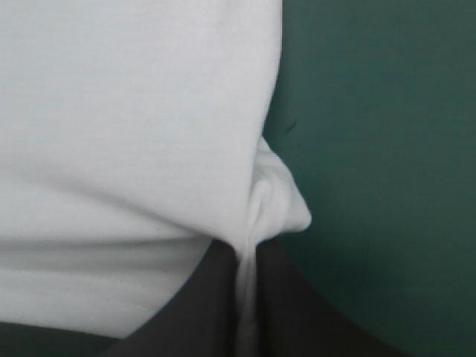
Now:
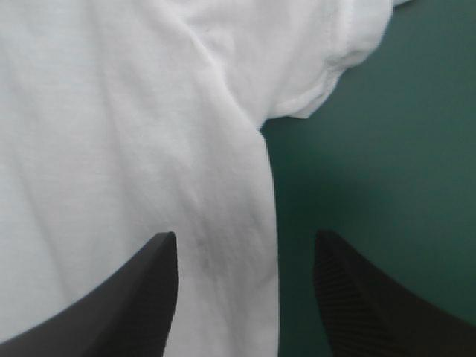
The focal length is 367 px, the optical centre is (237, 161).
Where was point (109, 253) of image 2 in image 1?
out of view
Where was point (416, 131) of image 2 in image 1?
out of view
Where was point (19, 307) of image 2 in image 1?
out of view
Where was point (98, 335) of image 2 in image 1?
on the gripper
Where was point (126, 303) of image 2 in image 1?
on the gripper
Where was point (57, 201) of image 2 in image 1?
out of view
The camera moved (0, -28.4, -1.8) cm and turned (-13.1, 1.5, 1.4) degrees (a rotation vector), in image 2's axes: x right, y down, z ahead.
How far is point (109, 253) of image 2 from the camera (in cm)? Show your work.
Same point in image 1: out of view, so can't triangulate
Depth ≈ 16.3 cm
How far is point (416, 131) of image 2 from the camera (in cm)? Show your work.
Same point in image 1: out of view, so can't triangulate
Depth ≈ 15.1 cm
